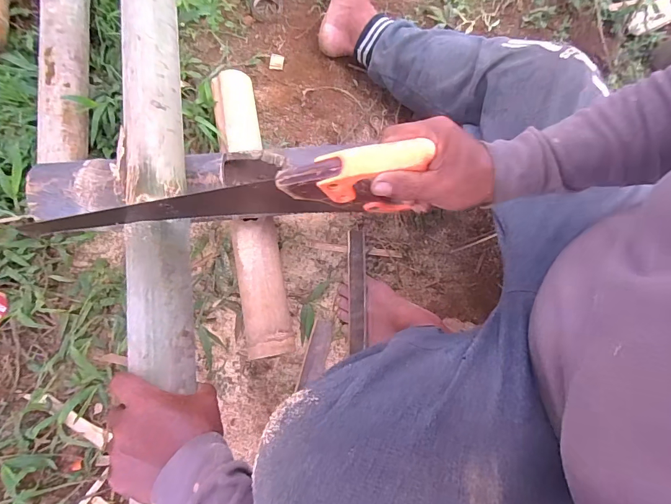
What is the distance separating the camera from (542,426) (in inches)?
11.34

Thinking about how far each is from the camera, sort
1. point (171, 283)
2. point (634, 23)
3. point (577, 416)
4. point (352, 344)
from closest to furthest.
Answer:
point (577, 416)
point (171, 283)
point (352, 344)
point (634, 23)

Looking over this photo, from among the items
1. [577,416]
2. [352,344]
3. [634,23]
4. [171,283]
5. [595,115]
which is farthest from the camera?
[634,23]

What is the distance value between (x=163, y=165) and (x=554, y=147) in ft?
1.331

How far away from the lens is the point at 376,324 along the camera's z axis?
56.9cm

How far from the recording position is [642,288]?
0.716 feet

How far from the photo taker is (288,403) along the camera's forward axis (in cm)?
27.9

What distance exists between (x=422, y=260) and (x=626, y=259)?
40.5 centimetres

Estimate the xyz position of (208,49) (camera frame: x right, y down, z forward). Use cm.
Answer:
(-24.8, -39.2, 74.5)

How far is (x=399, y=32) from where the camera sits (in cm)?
65.5

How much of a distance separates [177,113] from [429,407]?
0.437 metres

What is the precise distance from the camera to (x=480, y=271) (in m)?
0.652

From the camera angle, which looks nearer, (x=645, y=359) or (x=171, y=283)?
(x=645, y=359)

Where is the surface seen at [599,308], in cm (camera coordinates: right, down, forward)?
(17.0, 3.7, 24.7)

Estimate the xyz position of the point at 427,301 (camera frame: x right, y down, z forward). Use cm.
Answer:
(15.4, 8.2, 64.0)

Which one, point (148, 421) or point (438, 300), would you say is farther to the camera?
point (438, 300)

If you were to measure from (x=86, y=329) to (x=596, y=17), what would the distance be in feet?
3.512

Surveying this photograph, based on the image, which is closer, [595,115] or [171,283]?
[595,115]

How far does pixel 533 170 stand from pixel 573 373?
168 millimetres

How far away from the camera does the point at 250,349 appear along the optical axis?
562 mm

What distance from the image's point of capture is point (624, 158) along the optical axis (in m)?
0.316

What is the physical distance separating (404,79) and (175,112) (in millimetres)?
387

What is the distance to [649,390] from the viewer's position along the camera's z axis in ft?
0.591
